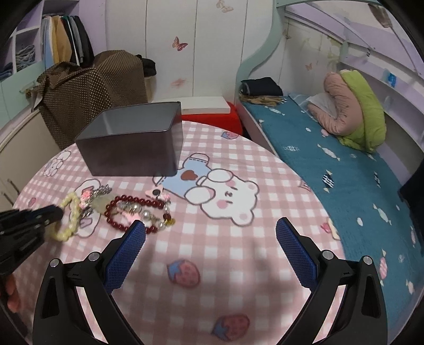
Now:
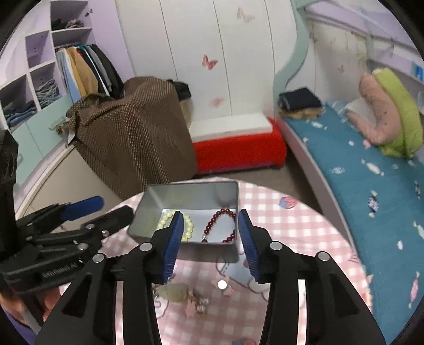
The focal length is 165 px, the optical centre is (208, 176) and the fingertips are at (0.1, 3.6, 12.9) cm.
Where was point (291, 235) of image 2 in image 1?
[232, 157]
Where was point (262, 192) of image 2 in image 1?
[205, 127]
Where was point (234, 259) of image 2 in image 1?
[172, 173]
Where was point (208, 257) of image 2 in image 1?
[146, 171]
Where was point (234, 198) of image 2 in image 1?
[173, 112]
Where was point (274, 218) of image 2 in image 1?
[214, 144]
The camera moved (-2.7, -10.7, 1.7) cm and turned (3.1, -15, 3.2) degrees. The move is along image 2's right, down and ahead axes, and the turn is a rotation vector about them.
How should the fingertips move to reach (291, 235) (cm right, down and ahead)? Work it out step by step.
Match in image 1: (232, 157)
Lens distortion: too large to triangulate
Estimated depth: about 21.2 cm
Right of the camera: about 12.4 cm
Down from the camera: about 8.8 cm
From the fingertips = (right, down, depth) - fingertips = (12.4, 8.8, 21.2) - (0.1, 3.6, 12.9) = (12.3, 5.2, 8.3) cm
Between the fingers? no
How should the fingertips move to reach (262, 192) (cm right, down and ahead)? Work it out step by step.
Match in image 1: (205, 127)
Lens distortion: small
With the camera's turn undone = (205, 127) rotated by (-3.1, 15, -3.2) degrees = (246, 134)
Disparity in y = 134 - 192 = -58 px
Pixels from centre = 134 - 176 = -42 px
Depth = (focal length * move down - pixels from centre * move ahead) / disparity = (165 * (-10.7) - (-42) * 1.7) / (-58) = (-1765.5 - (-71.4)) / (-58) = -1694.1 / (-58) = 29.2 cm
Right of the camera: about 9.9 cm
Down from the camera: about 2.9 cm
From the fingertips = (right, down, depth) - fingertips = (9.9, 2.9, 29.2) - (0.1, 3.6, 12.9) = (9.8, -0.7, 16.3) cm
Between the fingers? no
